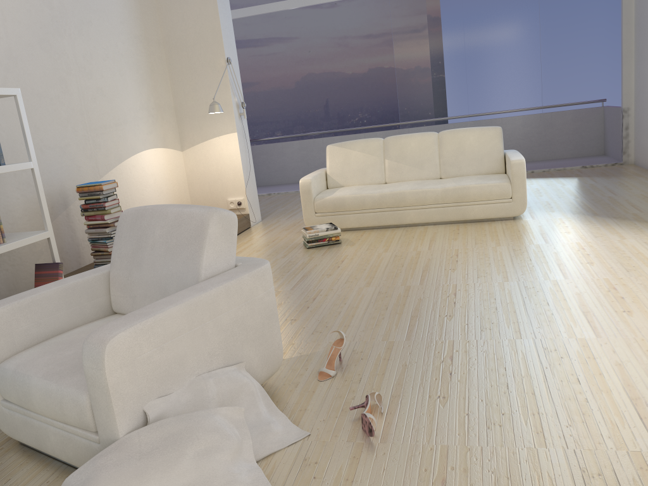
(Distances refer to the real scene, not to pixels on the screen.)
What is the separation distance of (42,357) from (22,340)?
0.73ft

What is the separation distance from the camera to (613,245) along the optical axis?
4.06 m

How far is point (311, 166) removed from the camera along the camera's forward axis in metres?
9.98

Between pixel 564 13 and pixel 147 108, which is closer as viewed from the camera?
pixel 147 108

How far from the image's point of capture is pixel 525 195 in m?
5.15

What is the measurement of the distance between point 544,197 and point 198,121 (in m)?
3.93

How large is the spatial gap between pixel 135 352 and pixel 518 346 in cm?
173

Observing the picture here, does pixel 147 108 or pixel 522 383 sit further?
pixel 147 108

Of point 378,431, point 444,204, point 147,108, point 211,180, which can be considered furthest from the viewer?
point 211,180

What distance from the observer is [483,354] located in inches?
103

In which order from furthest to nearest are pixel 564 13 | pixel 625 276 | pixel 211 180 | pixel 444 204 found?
pixel 564 13, pixel 211 180, pixel 444 204, pixel 625 276

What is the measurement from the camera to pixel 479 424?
80.7 inches

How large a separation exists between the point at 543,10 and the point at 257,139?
16.5 ft

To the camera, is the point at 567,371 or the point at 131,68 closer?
the point at 567,371

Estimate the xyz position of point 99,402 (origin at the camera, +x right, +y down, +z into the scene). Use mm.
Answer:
(-725, 515, 1809)

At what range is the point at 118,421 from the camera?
1792mm

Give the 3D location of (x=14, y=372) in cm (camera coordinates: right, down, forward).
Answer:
(-117, 49, 212)

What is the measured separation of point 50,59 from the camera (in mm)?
4510

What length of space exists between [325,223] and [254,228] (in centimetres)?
112

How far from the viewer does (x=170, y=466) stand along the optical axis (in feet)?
5.63

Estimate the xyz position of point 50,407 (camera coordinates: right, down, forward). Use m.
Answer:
(-0.96, 0.58, 1.98)

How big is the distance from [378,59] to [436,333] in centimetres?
1225

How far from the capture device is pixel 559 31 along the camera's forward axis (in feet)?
24.8
